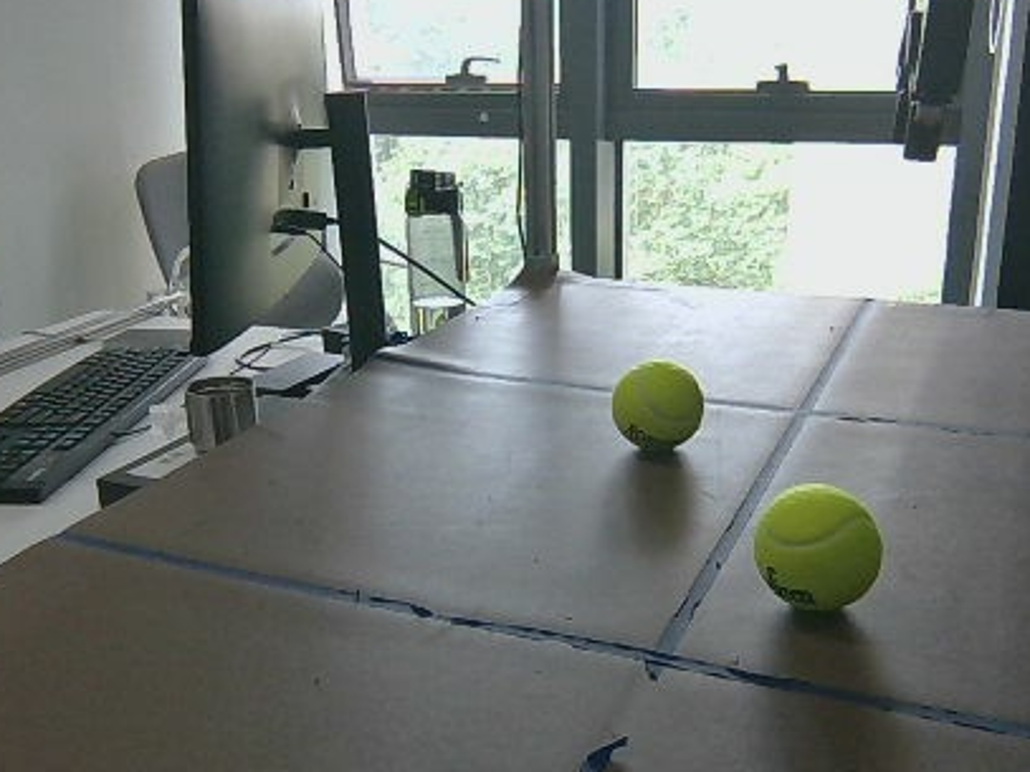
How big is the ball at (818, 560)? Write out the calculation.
Real size ≈ 6.6 cm
Edge pixels: (818, 484), (818, 611)
Size in pixels = 611 − 484 = 127 px
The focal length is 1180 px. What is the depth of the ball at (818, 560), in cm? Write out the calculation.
Depth = focal length × real size ÷ size in pixels = 1180 × 6.6 ÷ 127 = 61.3 cm
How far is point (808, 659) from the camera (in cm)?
59.3
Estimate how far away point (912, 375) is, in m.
1.036
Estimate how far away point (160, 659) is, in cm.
60.4
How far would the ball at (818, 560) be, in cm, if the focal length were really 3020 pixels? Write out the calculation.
Depth = focal length × real size ÷ size in pixels = 3020 × 6.6 ÷ 127 = 156.9 cm
